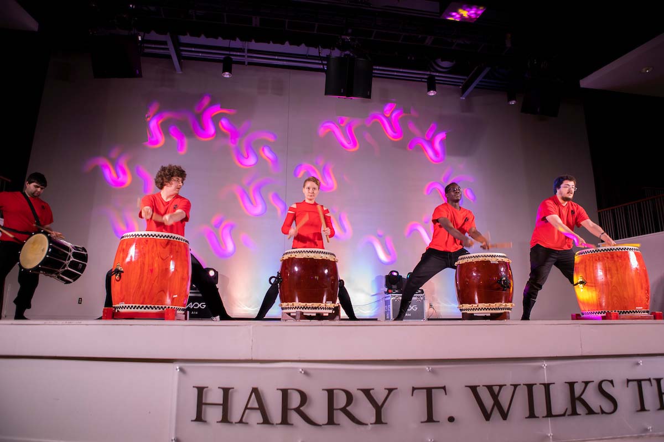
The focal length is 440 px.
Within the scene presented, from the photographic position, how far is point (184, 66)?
24.6 ft

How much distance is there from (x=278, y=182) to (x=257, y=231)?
2.96 ft

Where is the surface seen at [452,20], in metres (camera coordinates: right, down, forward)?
(1.66, -2.77, 6.00)

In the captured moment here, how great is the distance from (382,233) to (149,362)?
19.4 feet

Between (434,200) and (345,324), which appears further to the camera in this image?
(434,200)

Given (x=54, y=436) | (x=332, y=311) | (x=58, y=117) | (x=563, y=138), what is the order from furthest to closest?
(x=563, y=138)
(x=58, y=117)
(x=332, y=311)
(x=54, y=436)

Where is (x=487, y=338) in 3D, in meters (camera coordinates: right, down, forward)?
(0.65, 0.49, 1.82)

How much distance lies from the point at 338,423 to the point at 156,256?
138 cm

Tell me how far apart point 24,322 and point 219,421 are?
95cm

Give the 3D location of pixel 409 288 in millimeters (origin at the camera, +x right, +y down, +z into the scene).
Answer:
(758, 665, 4273)

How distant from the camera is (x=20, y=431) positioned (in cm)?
176

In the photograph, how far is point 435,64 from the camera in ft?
25.1

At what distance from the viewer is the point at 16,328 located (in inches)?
72.1

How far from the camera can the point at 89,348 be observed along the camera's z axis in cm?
177

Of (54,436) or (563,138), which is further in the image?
(563,138)

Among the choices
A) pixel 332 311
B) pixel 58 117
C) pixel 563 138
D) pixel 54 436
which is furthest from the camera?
pixel 563 138

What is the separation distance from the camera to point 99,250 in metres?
6.76

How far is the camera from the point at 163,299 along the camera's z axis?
2408 mm

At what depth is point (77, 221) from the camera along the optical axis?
6793 mm

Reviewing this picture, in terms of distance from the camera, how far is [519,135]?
27.1 feet

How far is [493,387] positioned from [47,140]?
759 cm

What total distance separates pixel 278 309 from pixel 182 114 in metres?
3.63

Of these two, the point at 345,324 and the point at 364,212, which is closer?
the point at 345,324
